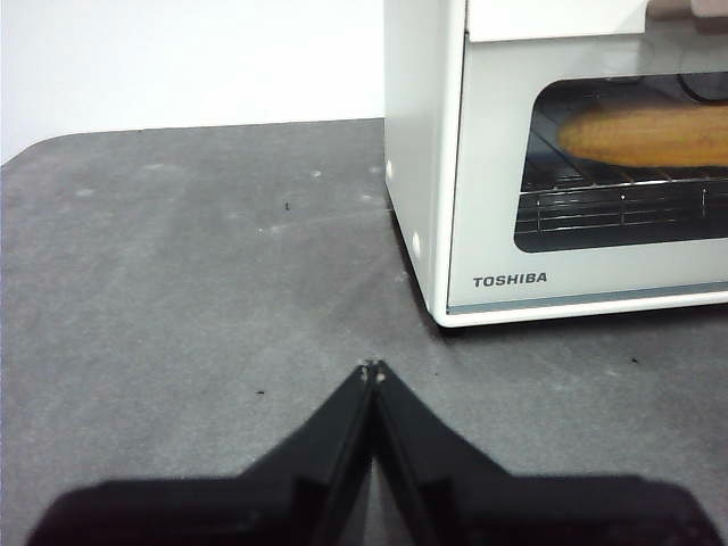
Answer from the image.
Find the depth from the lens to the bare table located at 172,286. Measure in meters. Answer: Depth: 0.374 m.
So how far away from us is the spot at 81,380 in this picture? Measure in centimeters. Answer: 29.5 cm or so.
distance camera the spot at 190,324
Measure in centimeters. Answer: It's 33.6 cm away.
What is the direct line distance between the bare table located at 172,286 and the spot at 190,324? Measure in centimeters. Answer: About 5.2 cm, straight-line.
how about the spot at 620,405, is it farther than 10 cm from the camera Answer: yes
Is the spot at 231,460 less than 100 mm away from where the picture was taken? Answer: no
